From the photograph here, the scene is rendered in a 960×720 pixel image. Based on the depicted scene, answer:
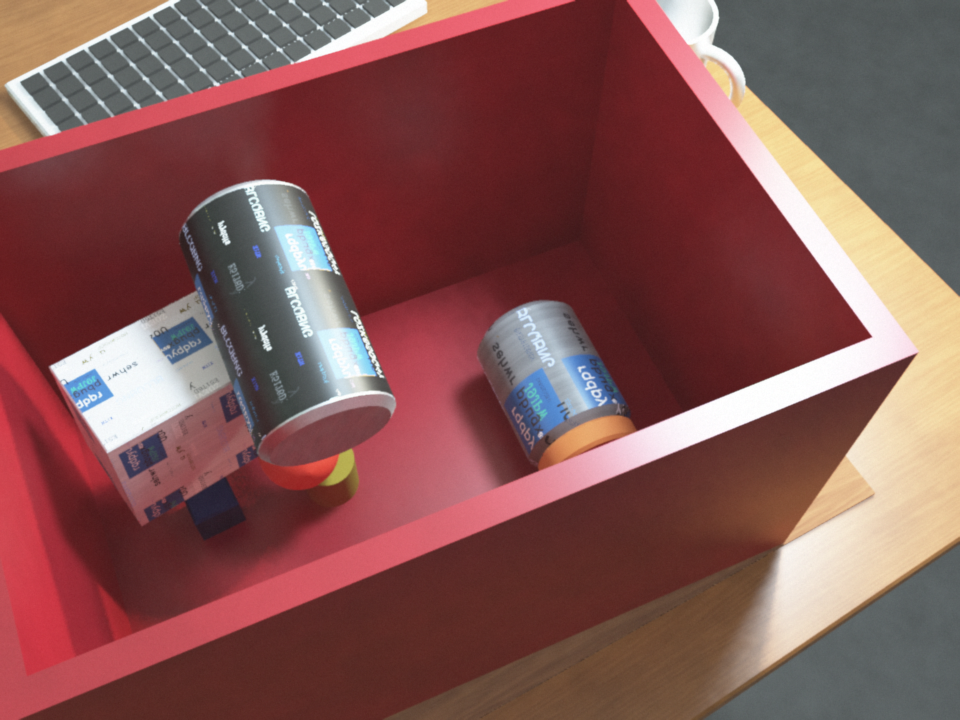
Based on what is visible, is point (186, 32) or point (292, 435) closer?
point (292, 435)

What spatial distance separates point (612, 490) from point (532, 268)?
0.324 metres

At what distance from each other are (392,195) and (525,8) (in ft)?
0.437

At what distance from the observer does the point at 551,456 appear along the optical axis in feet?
1.982

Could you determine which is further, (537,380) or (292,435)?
(537,380)

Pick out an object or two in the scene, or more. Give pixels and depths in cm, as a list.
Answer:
- keyboard (195,53): 81.6 cm
- jar (552,383): 61.1 cm

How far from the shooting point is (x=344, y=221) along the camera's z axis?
2.037ft

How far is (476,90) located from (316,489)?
0.797ft

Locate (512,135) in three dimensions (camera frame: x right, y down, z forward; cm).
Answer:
(1.9, -13.0, 62.0)

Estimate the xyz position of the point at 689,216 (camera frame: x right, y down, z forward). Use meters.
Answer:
(0.112, -0.077, 0.571)

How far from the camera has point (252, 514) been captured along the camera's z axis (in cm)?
63.8

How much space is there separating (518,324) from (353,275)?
0.113 m

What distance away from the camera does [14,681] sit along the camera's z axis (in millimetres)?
373

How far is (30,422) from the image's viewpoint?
53.8 cm

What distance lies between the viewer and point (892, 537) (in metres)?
0.641

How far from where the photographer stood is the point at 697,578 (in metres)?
0.618

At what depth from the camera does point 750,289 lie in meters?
0.536

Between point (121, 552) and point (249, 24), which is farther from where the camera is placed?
point (249, 24)
